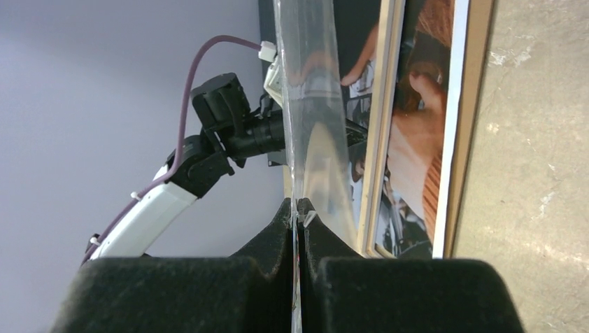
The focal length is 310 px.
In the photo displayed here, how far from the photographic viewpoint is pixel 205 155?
40.8 centimetres

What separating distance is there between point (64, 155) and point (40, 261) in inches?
10.52

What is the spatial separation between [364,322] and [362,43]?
47.4 centimetres

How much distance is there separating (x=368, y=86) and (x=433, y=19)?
0.13 meters

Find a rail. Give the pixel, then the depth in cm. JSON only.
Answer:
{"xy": [381, 139], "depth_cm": 41.4}

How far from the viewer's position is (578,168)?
0.22m

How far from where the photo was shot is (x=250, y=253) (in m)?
0.08

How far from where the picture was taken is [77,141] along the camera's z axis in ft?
2.39

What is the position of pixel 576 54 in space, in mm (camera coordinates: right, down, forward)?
(204, -81, 215)

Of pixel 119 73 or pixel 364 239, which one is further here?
pixel 119 73

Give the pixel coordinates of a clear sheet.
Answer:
[309, 83]

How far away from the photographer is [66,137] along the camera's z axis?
718 mm

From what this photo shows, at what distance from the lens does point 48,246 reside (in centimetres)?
73.9

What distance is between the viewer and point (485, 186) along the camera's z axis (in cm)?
28.9

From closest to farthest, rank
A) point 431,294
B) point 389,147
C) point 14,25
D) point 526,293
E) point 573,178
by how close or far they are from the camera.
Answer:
point 431,294 < point 573,178 < point 526,293 < point 389,147 < point 14,25

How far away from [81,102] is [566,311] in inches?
35.69

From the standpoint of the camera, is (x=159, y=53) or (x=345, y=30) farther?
(x=159, y=53)

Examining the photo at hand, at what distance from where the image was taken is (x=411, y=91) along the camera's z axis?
365 millimetres

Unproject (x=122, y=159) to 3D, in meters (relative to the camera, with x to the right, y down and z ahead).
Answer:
(-0.432, -0.018, 0.766)
